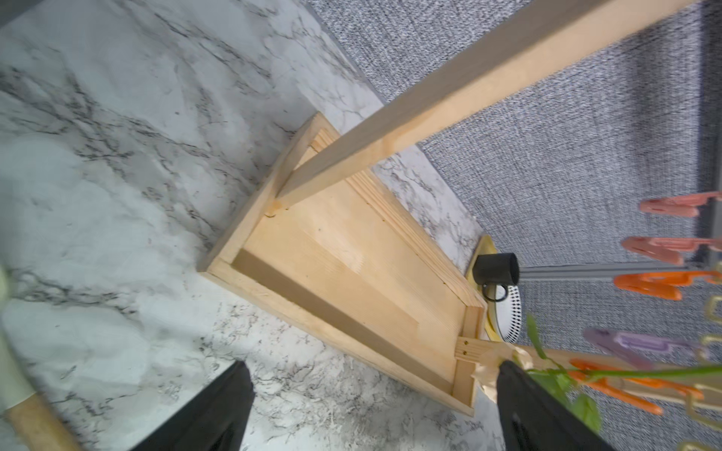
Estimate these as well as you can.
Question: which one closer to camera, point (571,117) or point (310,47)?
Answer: Point (310,47)

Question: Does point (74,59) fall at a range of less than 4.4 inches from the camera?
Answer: Nope

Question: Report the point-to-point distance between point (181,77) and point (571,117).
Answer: 24.9 inches

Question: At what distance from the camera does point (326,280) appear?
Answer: 14.6 inches

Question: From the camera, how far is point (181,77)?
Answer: 10.9 inches

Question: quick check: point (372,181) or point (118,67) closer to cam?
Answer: Point (118,67)

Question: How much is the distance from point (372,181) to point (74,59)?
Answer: 12.9 inches

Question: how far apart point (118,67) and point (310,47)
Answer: 9.9 inches

